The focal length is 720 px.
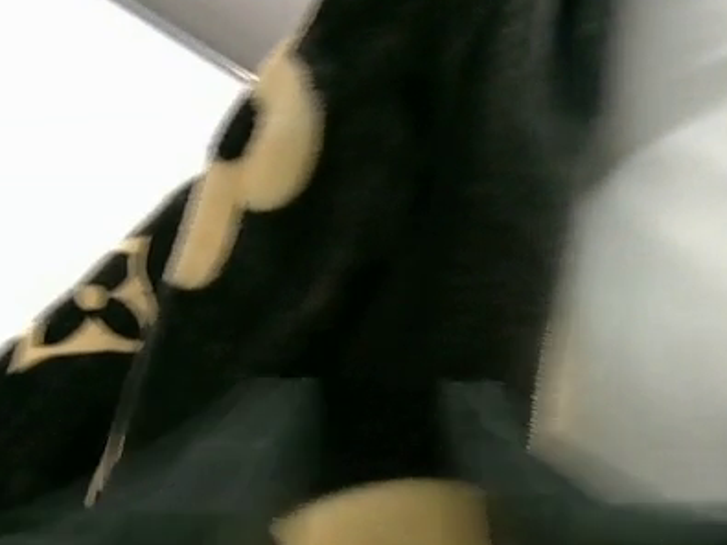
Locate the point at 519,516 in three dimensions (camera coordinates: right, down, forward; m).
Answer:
(0.020, 0.031, 0.088)

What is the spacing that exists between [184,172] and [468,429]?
610mm

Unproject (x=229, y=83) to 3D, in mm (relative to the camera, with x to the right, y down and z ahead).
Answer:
(-144, -203, 798)

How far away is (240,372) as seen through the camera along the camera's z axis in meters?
0.143

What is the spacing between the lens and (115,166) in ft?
2.123

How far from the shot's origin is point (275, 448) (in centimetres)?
11.9

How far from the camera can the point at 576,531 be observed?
68 mm

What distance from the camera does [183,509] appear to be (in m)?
0.087

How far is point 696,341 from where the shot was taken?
11.9cm

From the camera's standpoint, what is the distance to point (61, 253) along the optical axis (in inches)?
22.35

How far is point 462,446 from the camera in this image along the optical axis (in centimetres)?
11.6

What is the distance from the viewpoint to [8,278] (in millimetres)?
532

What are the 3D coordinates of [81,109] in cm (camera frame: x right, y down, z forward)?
(-25.2, -14.6, 66.7)
